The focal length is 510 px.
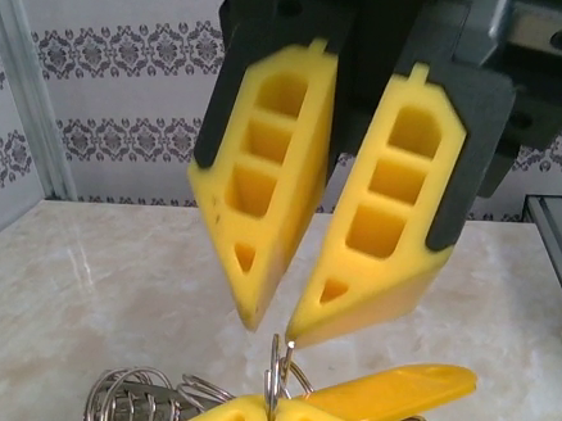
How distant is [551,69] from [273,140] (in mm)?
77

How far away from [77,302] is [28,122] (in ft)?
1.302

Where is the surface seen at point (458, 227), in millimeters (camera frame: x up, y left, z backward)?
(-4, -37, -106)

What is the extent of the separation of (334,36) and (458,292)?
439 millimetres

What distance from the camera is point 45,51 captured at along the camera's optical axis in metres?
0.764

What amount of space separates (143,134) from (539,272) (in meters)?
0.579

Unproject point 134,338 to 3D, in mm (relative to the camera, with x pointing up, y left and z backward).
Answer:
(-123, 141, -476)

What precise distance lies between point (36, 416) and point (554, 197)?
2.156 ft

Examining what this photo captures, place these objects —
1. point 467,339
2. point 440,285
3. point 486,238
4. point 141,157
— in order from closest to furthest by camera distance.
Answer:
point 467,339 → point 440,285 → point 486,238 → point 141,157

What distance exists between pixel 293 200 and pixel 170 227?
0.582m

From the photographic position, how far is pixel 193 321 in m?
0.493

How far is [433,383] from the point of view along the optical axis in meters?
0.123

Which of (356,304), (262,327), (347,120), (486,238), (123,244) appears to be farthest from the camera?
(123,244)

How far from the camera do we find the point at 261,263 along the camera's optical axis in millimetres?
110

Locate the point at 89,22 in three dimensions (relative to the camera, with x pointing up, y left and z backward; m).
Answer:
(0.268, 0.275, -0.727)

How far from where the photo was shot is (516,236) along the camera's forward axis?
0.597 m

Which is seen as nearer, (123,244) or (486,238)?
(486,238)

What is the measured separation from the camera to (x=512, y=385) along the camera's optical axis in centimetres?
39.5

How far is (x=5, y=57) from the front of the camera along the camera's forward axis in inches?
29.49

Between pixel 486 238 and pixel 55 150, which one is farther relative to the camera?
pixel 55 150

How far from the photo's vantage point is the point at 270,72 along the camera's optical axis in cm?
11.9

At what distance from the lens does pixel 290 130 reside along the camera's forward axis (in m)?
0.116
